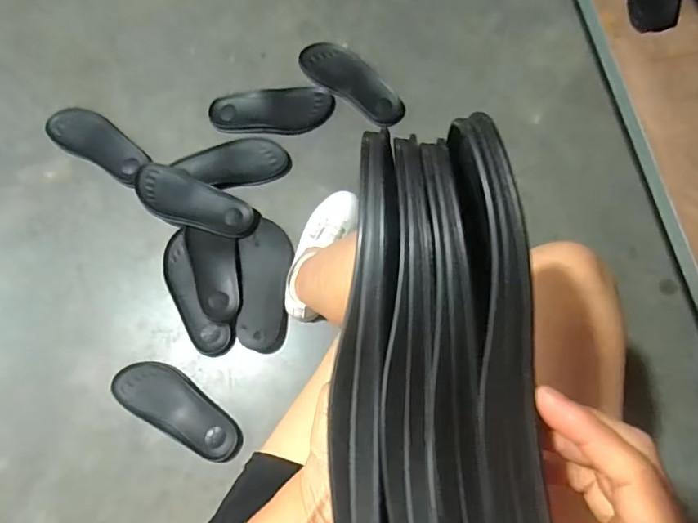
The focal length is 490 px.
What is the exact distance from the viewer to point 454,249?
0.211 m

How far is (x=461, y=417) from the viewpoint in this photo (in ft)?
0.685

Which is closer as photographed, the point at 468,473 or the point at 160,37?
the point at 468,473

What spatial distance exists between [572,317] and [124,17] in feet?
3.438

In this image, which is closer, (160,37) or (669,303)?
(669,303)

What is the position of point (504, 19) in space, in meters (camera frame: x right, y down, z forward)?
(0.313, -0.487, 0.977)

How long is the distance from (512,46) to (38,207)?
957 millimetres

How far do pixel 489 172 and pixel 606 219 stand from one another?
0.754 m

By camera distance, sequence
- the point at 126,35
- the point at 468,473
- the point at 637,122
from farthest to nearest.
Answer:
the point at 126,35 > the point at 637,122 > the point at 468,473

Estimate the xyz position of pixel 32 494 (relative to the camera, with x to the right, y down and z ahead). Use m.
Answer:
(-0.506, 0.373, 0.779)

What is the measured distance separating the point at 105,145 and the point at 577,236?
2.924 ft

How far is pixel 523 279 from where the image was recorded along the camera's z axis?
0.651 feet

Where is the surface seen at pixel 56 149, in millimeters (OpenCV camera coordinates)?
(-541, -207, 901)

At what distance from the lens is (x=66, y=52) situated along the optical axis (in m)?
0.981

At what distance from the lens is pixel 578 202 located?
875 mm

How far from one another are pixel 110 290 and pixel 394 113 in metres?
0.615

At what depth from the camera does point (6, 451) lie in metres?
0.797

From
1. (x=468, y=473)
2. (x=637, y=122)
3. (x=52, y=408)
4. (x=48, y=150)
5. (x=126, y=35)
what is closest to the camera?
(x=468, y=473)

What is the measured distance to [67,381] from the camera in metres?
0.817

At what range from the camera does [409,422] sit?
0.215 m

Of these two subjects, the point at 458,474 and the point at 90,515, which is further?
the point at 90,515

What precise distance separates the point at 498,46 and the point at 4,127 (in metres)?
0.985

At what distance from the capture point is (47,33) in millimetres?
990
